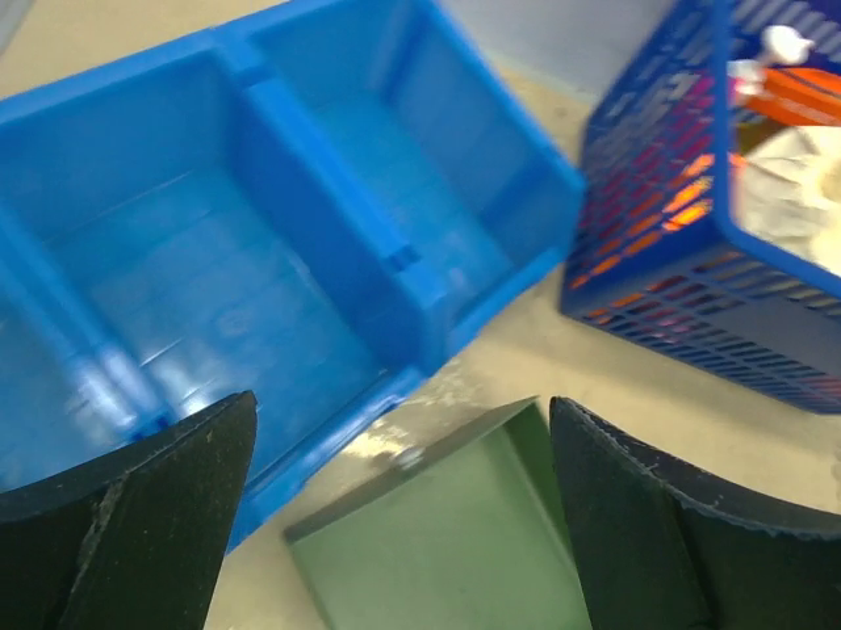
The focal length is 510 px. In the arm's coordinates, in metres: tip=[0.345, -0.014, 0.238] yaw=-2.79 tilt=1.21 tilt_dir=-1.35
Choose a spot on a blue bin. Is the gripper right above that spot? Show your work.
Blue bin: pixel (238, 213)
Going straight down, the gripper lands at: (316, 453)
Gap right in the picture: about -0.064 m
Gap up in the picture: about 0.172 m
Picture right, in the arm's axes = (cos(yaw), sin(yaw)) = (cos(-2.79), sin(-2.79)) = (-0.939, -0.344)
Picture up, in the arm's axes = (-sin(yaw), cos(yaw)) = (0.344, -0.939)
Move = gap right * picture right + gap up * picture up = -0.064 * (-0.939, -0.344) + 0.172 * (0.344, -0.939) = (0.119, -0.139) m
Target = tip + move = (0.345, -0.014) + (0.119, -0.139) = (0.464, -0.153) m
Distance to move = sqrt(0.119^2 + (-0.139)^2) = 0.183 m
Lined up (within 0.02 m)? 0.183 >= 0.02, so no
